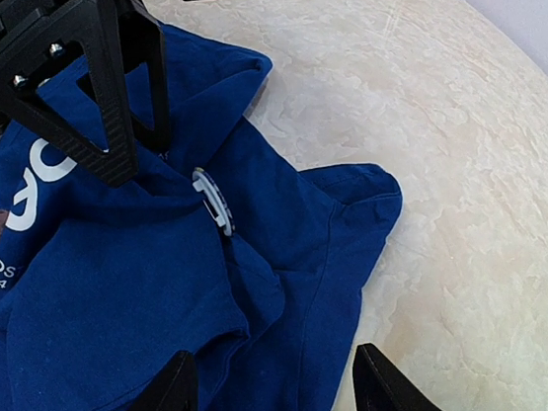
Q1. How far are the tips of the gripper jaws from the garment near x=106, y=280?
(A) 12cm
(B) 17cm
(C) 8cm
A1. (C)

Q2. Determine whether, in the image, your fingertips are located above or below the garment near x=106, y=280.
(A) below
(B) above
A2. (A)

